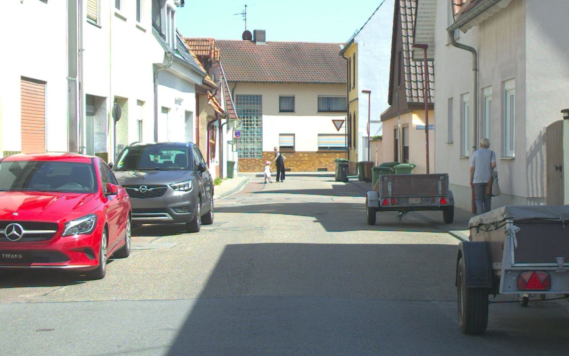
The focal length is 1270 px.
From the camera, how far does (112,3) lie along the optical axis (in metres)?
28.7

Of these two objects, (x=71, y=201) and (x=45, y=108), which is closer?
(x=71, y=201)

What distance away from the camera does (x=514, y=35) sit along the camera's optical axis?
80.2ft

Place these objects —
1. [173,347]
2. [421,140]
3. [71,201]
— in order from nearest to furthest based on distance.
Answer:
[173,347]
[71,201]
[421,140]

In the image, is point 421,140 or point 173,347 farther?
point 421,140

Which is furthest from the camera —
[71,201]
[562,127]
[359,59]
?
[359,59]

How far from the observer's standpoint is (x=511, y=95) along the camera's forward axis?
24.8 m

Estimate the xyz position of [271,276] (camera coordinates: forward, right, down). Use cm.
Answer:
(1453, -15, 112)

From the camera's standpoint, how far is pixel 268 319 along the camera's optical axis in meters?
10.9

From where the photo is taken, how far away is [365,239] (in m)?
20.4

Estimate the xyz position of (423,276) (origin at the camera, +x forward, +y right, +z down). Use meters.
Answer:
(14.92, 1.62, 1.15)

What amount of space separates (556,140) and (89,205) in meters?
10.3

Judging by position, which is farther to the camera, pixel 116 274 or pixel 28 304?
pixel 116 274

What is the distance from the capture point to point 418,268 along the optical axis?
15.9 metres

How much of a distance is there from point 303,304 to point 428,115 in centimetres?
3091

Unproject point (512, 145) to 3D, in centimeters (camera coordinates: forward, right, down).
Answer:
(2475, 444, -63)

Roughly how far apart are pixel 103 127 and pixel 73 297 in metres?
16.3

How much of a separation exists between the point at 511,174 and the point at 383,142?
3643cm

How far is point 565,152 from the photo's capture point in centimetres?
2137

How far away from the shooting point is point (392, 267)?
15955 mm

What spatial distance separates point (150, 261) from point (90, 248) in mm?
2823

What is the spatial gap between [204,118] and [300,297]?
33117 mm

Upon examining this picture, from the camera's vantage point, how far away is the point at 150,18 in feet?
114
